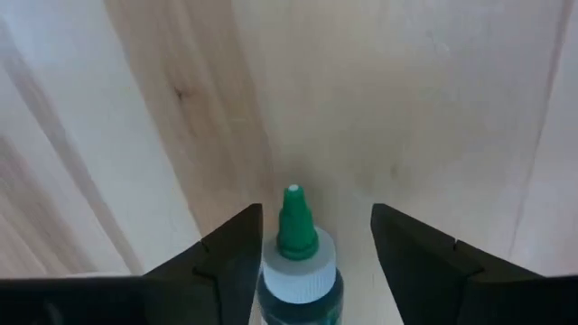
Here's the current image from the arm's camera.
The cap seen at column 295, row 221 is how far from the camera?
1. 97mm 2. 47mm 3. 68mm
1.
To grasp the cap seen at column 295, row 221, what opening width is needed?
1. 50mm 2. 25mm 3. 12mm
3.
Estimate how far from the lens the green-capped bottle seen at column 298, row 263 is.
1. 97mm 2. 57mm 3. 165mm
1.
